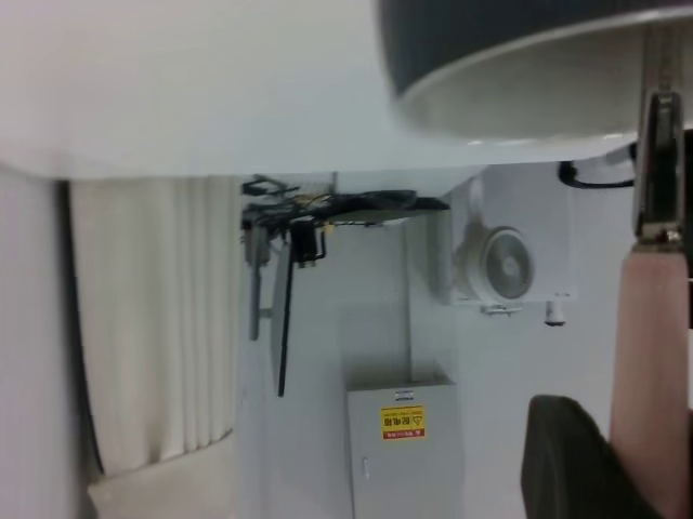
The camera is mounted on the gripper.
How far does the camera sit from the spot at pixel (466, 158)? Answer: roughly 67.8 centimeters
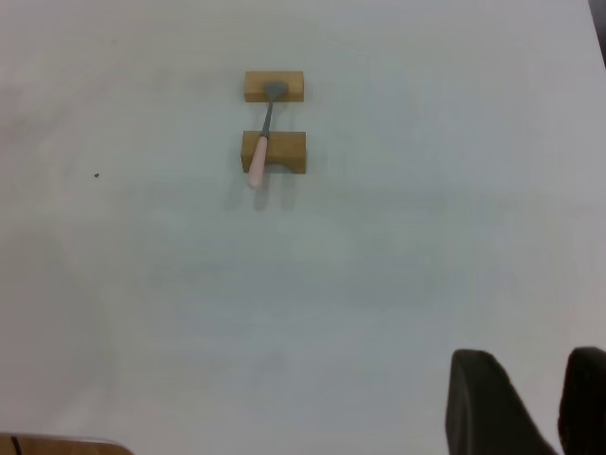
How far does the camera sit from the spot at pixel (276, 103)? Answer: roughly 60.2 centimeters
